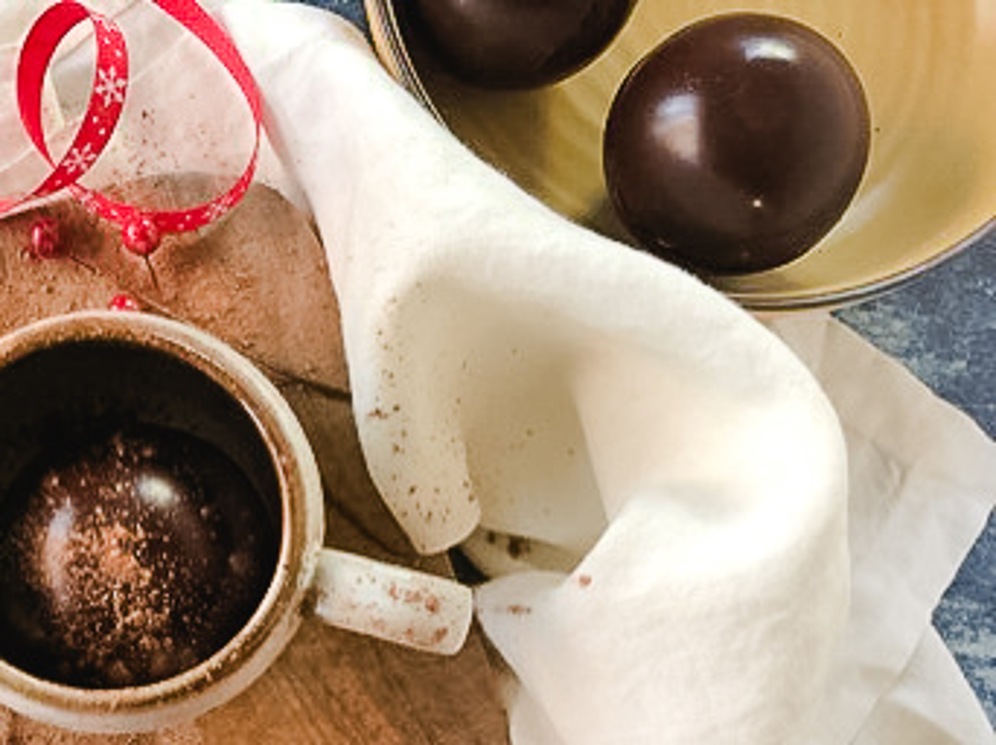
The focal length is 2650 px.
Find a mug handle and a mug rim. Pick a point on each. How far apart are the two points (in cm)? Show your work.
Mug handle: pixel (391, 603), depth ~ 55.6 cm
Mug rim: pixel (214, 664), depth ~ 55.9 cm
Difference across the image ~ 4.0 cm
Depth difference = 55.9 - 55.6 = 0.3 cm
Total distance = sqrt(difference across the image**2 + depth difference**2) = sqrt(4.0**2 + 0.3**2) = 4.0 cm
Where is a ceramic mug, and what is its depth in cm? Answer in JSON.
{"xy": [164, 400], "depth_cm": 60.3}
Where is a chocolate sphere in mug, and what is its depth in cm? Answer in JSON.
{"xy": [129, 557], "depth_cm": 58.4}
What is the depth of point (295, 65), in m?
0.622
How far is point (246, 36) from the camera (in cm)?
63.0
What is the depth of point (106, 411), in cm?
60.9
